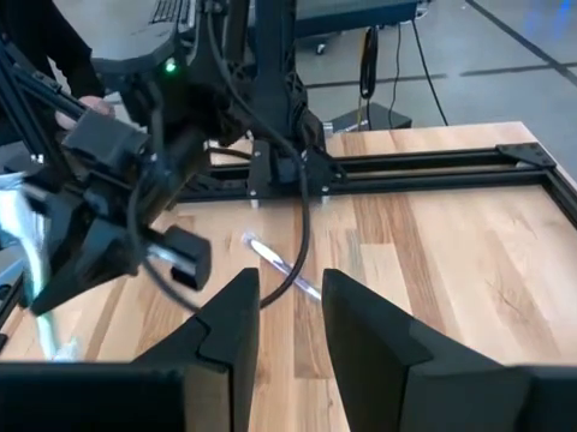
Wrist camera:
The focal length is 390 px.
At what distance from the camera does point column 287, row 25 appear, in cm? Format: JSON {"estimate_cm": 45.1}
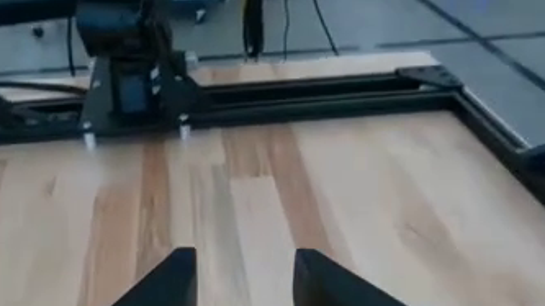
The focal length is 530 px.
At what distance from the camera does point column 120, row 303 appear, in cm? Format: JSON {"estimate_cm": 7.5}
